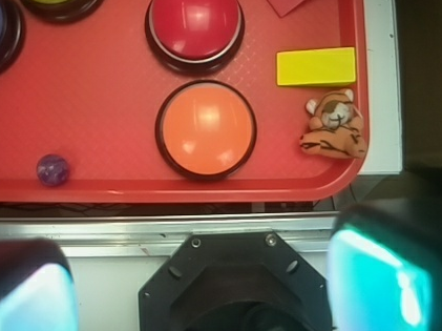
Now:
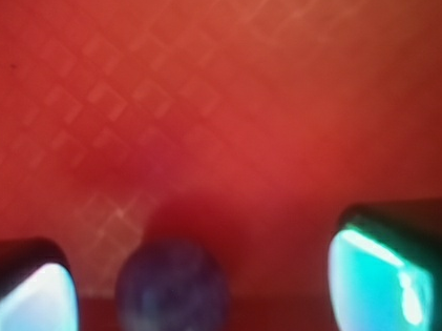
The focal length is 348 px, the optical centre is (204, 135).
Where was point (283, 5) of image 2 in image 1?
[89, 97]
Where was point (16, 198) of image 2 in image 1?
[11, 145]
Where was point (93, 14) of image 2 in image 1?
[41, 96]
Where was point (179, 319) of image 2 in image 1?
[50, 168]
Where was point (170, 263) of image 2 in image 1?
[51, 157]
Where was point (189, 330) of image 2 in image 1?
[53, 171]
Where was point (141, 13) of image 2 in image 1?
[54, 97]
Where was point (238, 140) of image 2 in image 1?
[76, 131]
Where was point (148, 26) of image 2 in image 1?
[55, 100]
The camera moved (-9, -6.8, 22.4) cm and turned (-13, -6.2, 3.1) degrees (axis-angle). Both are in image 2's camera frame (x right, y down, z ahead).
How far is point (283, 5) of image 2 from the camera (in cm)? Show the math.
Same point in image 1: (89, 97)
Lens distortion: small
Corrected for the turn = (89, 97) rotated by (13, 6.2, -3.1) degrees = (121, 22)
Disparity in x = 121 - 283 = -162 px
Pixels from centre = 121 - 204 = -83 px
Depth = (focal length * move right - pixels from centre * move ahead) / disparity = (348 * (-9) - (-83) * 22.4) / (-162) = (-3132 - (-1859.2)) / (-162) = -1272.8 / (-162) = 7.9 cm
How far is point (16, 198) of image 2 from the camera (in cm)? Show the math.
Same point in image 1: (11, 145)
Lens distortion: too large to triangulate
Depth ≈ 8.9 cm
